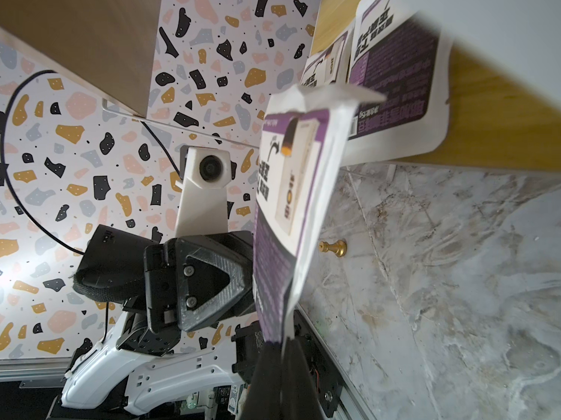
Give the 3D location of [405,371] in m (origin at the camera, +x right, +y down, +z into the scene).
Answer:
(0.150, 0.181, 0.301)

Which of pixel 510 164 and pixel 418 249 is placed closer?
pixel 510 164

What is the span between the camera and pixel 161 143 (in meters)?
0.637

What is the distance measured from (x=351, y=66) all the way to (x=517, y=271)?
0.699 ft

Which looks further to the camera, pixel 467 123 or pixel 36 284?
pixel 36 284

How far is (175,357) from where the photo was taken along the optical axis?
43.8cm

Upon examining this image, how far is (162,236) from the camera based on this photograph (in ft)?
2.240

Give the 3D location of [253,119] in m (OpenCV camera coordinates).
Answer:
(-0.075, -0.230, 0.688)

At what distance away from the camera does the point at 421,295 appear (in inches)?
11.70

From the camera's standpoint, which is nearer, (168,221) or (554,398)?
(554,398)

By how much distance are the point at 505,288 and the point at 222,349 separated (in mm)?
405

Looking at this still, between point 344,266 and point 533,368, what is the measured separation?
0.265 metres

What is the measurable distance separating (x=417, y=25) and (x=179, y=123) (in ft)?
2.027

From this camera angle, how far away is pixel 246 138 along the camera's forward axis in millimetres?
693

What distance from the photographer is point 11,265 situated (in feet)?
1.956

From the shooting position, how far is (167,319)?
0.644ft

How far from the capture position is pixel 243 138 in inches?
27.22

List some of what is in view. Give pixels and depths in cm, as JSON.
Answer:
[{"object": "small brass-coloured knob", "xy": [333, 247], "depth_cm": 44.6}]
